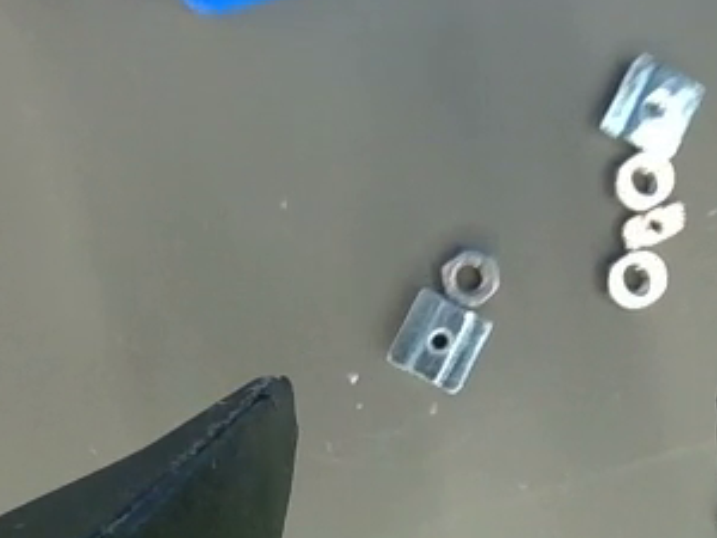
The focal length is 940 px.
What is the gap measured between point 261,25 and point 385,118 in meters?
0.036

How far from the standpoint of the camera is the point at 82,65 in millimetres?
228

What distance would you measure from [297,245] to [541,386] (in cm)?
7.0

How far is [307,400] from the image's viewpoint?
23.1cm

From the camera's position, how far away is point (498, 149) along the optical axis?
0.230m

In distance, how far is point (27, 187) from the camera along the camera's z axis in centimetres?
22.9

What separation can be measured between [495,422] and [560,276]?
0.131 ft

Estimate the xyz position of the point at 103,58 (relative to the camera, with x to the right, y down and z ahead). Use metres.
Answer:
(-0.058, -0.049, 0.228)

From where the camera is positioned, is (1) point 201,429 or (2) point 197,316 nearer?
(1) point 201,429

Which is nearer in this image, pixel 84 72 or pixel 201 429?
pixel 201 429

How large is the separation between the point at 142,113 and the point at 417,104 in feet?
0.212

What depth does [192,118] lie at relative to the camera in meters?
0.229

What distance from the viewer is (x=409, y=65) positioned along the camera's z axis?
0.751ft

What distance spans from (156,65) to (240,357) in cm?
7.1

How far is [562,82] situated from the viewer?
0.752 ft

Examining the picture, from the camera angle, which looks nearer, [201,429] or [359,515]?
[201,429]

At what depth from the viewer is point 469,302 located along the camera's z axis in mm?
230

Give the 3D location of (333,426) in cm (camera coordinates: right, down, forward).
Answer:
(-0.6, 3.9, 23.2)

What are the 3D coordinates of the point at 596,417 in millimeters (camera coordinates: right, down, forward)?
(61, 38, 232)

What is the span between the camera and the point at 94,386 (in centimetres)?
23.1

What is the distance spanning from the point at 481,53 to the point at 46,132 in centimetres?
10.4
